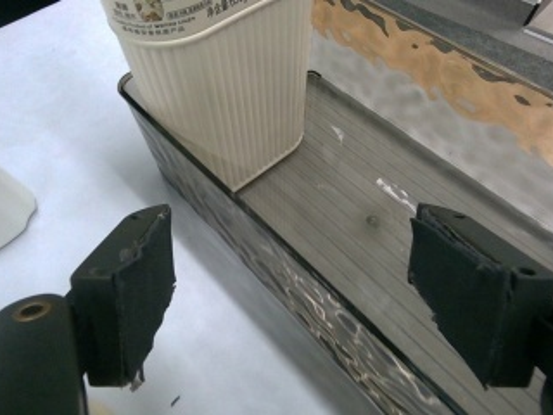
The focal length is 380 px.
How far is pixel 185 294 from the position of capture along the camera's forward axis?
0.21 m

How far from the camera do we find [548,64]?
125.7cm

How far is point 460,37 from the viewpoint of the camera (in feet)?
4.44

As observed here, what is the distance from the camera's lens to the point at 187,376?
190mm

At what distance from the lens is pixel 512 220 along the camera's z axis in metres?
0.23

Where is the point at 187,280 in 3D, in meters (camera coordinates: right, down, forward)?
(-0.052, 0.043, 0.217)

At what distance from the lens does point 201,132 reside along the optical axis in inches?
7.40

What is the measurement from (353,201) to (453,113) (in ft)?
0.26

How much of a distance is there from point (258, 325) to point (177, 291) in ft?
0.17

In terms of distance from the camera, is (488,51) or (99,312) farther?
(488,51)

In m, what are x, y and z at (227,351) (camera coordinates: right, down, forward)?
(-0.026, 0.076, 0.196)

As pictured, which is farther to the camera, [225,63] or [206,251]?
[206,251]

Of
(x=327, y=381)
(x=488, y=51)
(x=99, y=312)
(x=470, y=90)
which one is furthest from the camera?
(x=488, y=51)

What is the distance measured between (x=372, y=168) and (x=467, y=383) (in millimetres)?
135

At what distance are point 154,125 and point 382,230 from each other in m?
0.14

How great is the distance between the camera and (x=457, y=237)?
0.08 m

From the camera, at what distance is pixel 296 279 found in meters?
0.15
